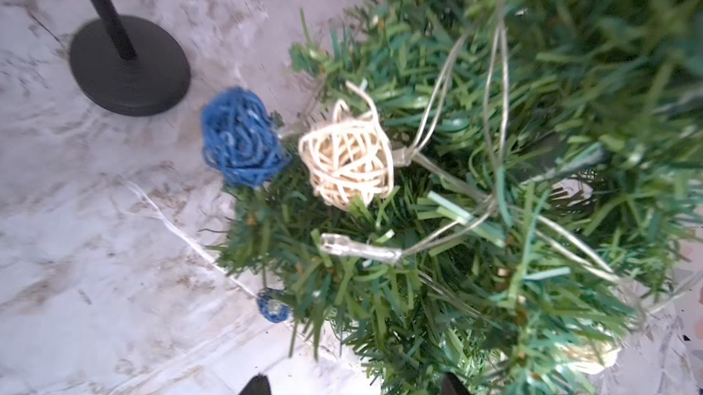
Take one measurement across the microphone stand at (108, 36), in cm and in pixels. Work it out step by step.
Actual span ≈ 9.1 cm
Edges: (71, 72), (131, 15)
Span in the image = √((131 - 71)² + (72 - 15)²) = 83 px
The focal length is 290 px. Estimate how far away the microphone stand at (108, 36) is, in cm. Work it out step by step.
Depth = focal length · actual span / span in the image = 290 · 9.1 / 83 = 31.8 cm
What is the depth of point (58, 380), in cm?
26.3
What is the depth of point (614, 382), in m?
0.50
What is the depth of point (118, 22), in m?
0.29
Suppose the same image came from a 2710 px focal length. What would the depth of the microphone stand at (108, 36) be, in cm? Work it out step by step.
Depth = focal length · actual span / span in the image = 2710 · 9.1 / 83 = 297.1 cm
